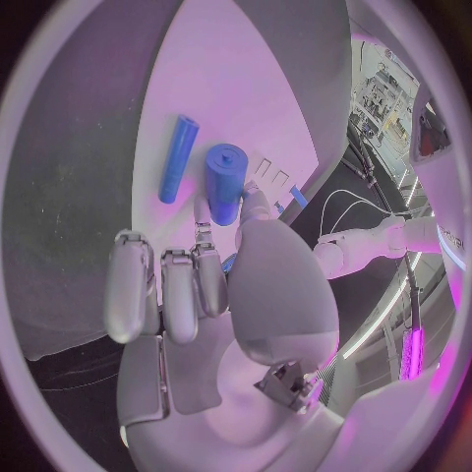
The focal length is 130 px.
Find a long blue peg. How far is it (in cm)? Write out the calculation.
Position in the image: (177, 158)
Edges: (162, 201), (189, 119)
Apparent size = sqrt((189 - 162)^2 + (201 - 119)^2) = 86 px
Physical size ≈ 4.8 cm
Distance = focal length * physical size / apparent size = 130 * 4.8 / 86 = 7.3 cm
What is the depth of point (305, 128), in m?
0.152
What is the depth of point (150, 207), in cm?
9.9
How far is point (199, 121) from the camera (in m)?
0.076
